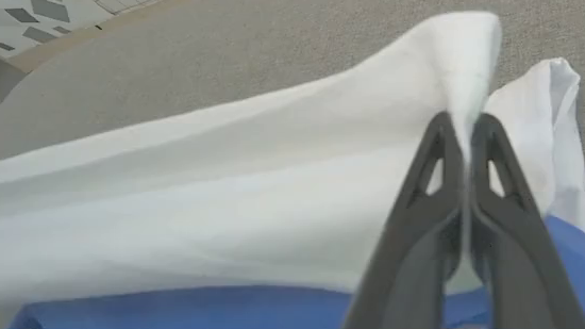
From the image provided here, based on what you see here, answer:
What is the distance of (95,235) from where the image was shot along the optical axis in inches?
7.46

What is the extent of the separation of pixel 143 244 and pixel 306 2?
0.251 metres

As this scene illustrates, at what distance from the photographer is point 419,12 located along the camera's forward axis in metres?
0.291

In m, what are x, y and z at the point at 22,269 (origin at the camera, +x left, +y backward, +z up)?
(0.086, -0.209, -0.033)

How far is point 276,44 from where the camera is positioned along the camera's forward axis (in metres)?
0.372

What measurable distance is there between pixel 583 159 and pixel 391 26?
0.151 m

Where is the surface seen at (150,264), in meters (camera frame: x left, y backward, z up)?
(0.039, -0.175, -0.028)

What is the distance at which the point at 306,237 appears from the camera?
0.143m

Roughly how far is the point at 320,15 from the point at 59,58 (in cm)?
41.6

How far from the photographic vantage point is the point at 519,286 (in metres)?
0.064

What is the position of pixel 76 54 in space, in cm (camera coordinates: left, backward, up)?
(22.9, -63.8, 12.2)

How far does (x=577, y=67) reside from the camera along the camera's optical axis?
0.668 feet

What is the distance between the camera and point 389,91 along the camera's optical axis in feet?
0.372

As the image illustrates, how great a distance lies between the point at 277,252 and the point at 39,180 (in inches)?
3.85

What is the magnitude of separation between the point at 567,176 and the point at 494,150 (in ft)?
0.362

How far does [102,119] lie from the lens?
1.603 feet

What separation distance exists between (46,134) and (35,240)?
1.241 feet

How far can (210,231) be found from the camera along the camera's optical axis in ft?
0.523
